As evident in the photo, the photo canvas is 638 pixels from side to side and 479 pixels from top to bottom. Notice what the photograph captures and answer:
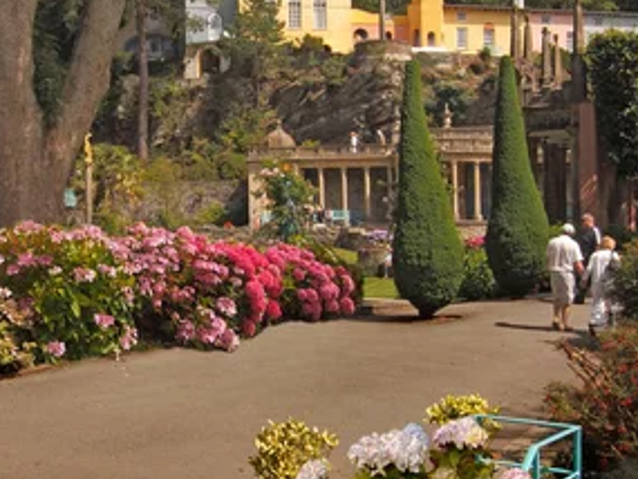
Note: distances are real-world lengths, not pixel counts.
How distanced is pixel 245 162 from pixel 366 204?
731 centimetres

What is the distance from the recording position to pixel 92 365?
1289 centimetres

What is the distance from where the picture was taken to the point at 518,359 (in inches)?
552

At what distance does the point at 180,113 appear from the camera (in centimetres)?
7039

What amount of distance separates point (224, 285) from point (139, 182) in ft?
89.4

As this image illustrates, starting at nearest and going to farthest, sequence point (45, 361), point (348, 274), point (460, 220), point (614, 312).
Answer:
point (45, 361)
point (614, 312)
point (348, 274)
point (460, 220)

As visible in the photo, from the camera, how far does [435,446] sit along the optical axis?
12.2 ft

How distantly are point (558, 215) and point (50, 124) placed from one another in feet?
72.6

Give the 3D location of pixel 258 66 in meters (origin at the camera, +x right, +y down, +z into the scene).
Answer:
(-3.95, -11.32, 71.72)

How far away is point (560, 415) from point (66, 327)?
6.93 m

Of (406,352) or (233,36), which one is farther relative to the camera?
(233,36)

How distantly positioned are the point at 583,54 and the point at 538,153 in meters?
13.0

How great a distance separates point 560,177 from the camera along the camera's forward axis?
117ft

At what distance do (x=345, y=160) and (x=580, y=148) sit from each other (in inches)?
1175

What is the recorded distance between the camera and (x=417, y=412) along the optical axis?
10.9 m

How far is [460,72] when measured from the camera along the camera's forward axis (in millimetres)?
71577

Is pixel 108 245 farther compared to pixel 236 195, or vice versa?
pixel 236 195

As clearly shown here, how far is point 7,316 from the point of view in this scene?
40.9ft

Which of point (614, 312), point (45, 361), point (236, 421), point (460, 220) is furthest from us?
point (460, 220)

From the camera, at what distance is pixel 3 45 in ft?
48.6

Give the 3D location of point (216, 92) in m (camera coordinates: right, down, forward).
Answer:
(-6.73, -9.60, 71.75)

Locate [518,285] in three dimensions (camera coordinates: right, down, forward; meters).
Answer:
(3.74, 0.86, 21.34)

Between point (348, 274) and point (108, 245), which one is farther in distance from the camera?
point (348, 274)
